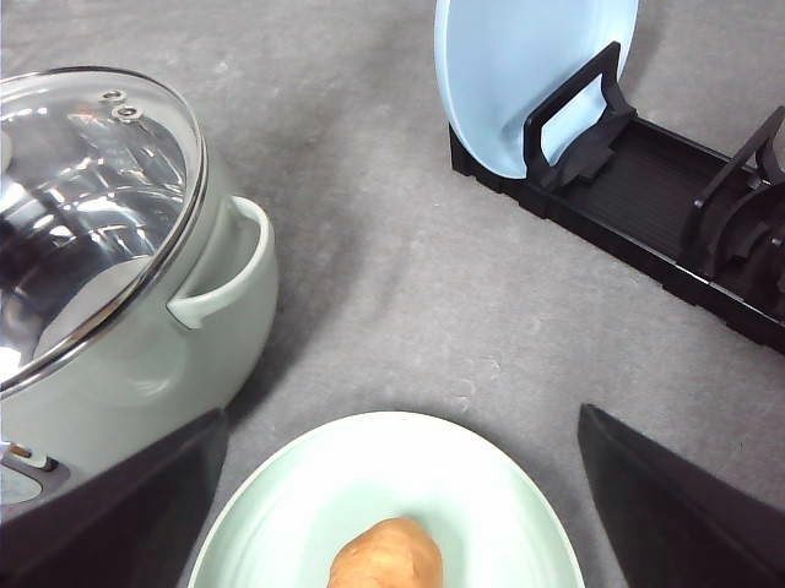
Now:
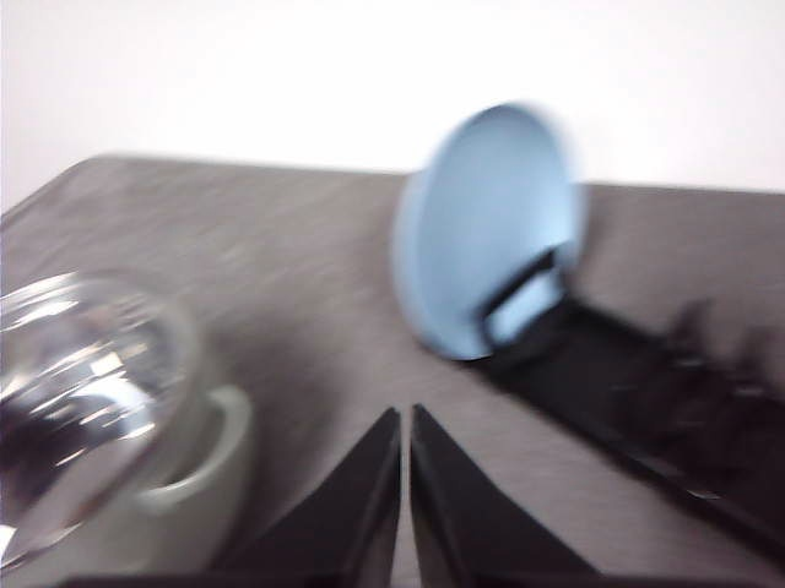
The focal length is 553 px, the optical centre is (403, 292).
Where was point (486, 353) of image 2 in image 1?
[527, 173]
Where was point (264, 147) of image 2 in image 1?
out of view
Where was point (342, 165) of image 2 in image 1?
out of view
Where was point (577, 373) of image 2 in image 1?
[628, 194]
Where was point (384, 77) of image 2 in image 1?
out of view
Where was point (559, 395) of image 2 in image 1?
[609, 217]
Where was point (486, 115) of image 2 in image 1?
out of view
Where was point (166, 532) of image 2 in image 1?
[193, 348]
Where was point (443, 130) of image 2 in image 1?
out of view
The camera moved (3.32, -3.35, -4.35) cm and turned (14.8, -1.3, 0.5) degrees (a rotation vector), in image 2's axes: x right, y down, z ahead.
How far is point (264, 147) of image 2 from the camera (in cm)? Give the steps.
In image 1: out of view, so can't triangulate
Estimated depth ≈ 82.1 cm
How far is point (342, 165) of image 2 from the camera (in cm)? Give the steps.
In image 1: out of view, so can't triangulate
Estimated depth ≈ 79.0 cm
